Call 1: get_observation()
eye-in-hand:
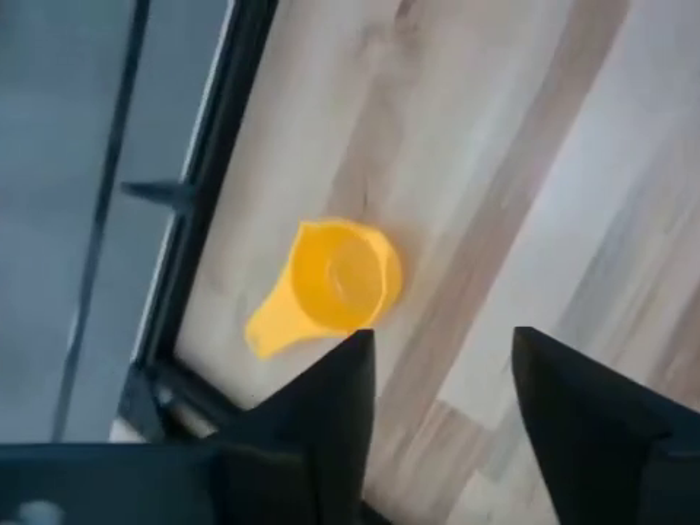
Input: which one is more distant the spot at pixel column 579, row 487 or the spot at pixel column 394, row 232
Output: spot at pixel column 394, row 232
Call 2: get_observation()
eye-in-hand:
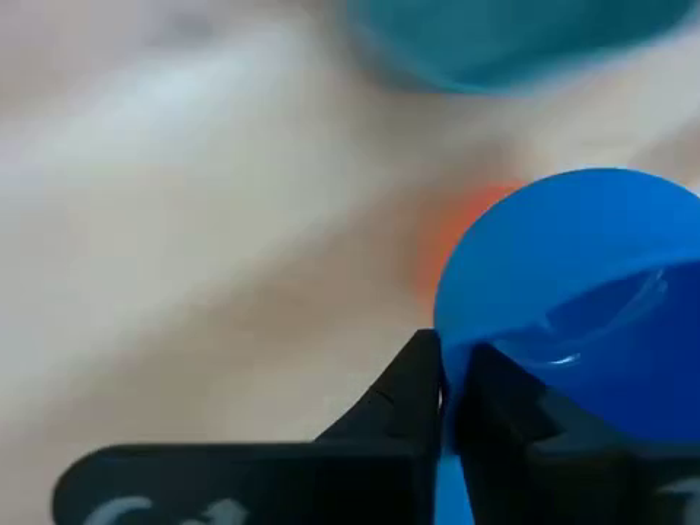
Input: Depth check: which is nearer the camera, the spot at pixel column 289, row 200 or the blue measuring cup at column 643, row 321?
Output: blue measuring cup at column 643, row 321
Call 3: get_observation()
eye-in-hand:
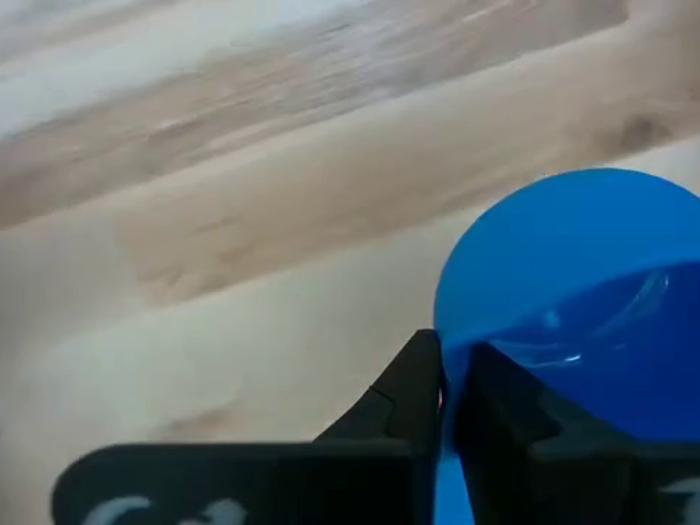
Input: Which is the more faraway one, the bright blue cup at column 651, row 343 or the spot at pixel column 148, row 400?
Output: spot at pixel column 148, row 400
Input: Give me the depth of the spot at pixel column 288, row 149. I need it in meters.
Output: 0.16
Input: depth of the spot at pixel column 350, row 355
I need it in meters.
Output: 0.18
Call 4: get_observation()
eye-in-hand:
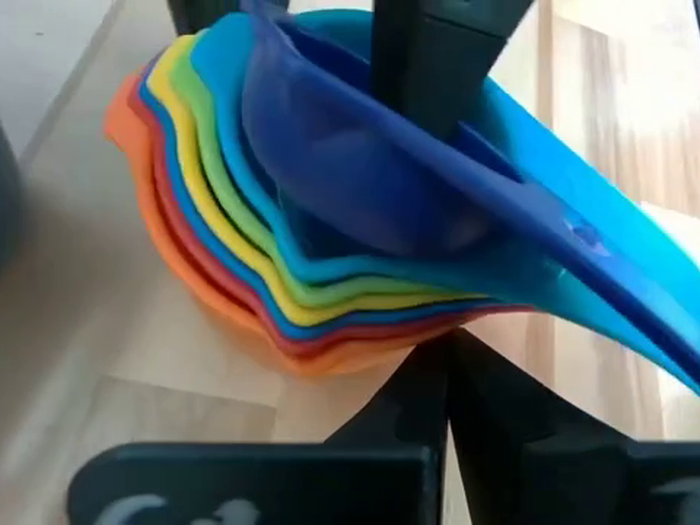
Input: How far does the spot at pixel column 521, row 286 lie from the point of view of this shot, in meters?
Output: 0.09
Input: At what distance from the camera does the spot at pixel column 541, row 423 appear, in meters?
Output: 0.06
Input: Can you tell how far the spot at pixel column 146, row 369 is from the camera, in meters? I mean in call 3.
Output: 0.18
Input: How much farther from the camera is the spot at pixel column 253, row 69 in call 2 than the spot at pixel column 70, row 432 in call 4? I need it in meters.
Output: 0.07
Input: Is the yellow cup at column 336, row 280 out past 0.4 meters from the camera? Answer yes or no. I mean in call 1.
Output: no
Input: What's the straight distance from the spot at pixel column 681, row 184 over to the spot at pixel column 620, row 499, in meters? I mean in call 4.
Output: 0.24
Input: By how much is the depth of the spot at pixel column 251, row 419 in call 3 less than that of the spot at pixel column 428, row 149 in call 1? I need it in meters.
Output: 0.12
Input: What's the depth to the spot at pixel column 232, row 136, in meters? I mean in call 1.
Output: 0.39
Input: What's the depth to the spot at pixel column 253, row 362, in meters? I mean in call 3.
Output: 0.18
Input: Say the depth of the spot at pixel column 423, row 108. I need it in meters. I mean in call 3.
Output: 0.16
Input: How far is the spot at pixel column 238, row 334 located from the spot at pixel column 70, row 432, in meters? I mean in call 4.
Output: 0.05
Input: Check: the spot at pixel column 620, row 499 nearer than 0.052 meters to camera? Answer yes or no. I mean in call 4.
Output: yes
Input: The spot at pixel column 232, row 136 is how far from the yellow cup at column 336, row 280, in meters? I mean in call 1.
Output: 0.15
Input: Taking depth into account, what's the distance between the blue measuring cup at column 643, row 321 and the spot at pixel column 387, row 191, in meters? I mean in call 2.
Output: 0.13
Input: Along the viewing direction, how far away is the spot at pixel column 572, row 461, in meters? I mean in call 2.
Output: 0.04
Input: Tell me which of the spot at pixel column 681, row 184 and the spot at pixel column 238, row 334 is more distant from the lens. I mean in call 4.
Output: spot at pixel column 681, row 184
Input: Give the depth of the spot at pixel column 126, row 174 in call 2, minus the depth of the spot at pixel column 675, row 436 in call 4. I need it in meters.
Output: 0.04
